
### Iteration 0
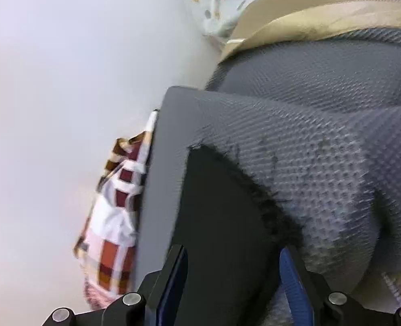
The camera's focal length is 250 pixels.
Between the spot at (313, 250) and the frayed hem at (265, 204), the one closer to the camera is the spot at (313, 250).
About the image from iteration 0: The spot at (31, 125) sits 64.0 cm from the camera.
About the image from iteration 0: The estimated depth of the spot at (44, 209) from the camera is 71.9 cm.

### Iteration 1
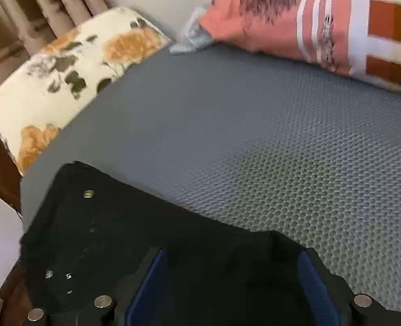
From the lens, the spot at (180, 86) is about 43.2 cm away.
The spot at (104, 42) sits 68.9 cm from the camera.
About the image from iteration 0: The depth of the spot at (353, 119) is 12.4 cm.
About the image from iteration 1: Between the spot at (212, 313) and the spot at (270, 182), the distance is 12.7 cm.
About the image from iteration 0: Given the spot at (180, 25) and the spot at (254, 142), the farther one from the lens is the spot at (180, 25).
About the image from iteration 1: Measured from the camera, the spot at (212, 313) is 14.3 cm away.
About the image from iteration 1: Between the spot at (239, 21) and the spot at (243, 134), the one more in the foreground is the spot at (243, 134).
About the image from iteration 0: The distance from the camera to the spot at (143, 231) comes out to 59.7 cm.
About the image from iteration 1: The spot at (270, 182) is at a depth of 22.0 cm.
